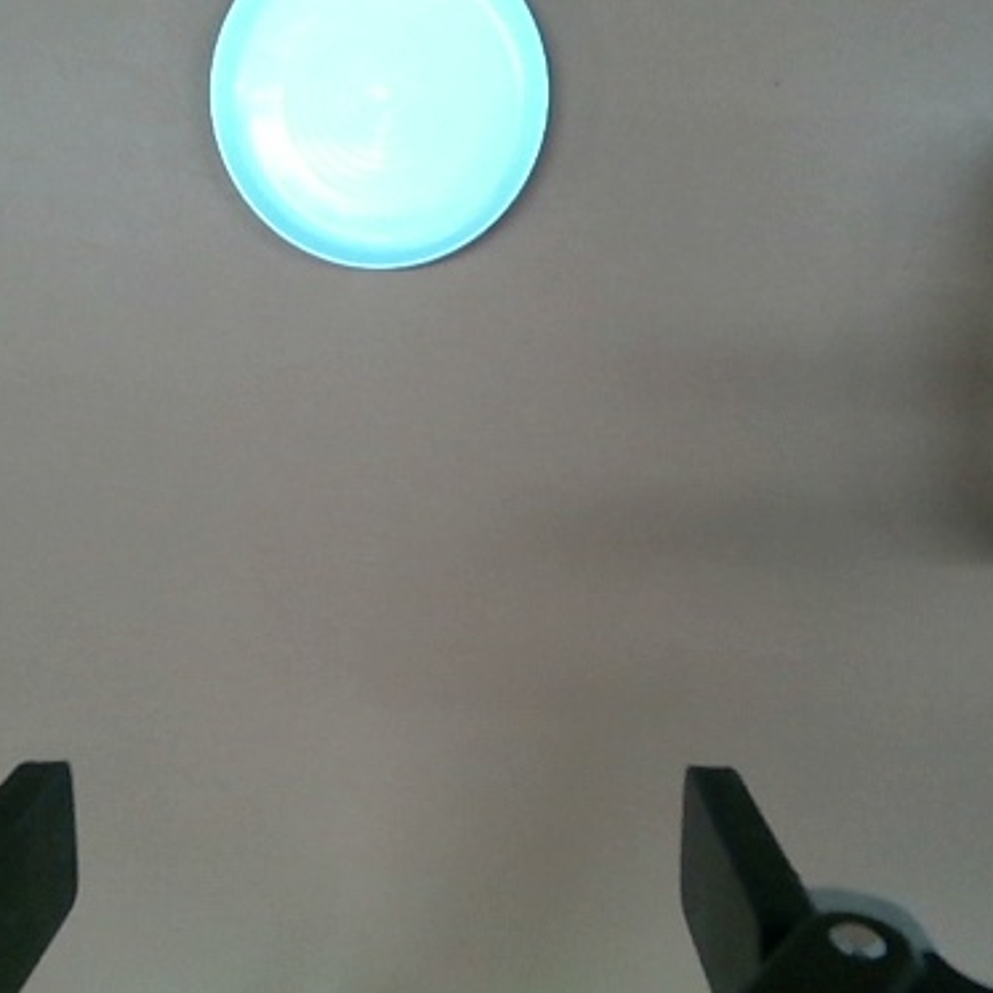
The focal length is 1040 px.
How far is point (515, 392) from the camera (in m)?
0.61
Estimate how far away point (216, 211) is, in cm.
59.4
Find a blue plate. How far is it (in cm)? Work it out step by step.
Pixel: (376, 78)
Edge pixels: (211, 93), (547, 93)
Apparent size = 547 - 211 = 336 px
Actual size ≈ 18.4 cm
Distance = focal length × actual size / apparent size = 1040 × 18.4 / 336 = 57.0 cm
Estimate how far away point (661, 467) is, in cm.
61.1
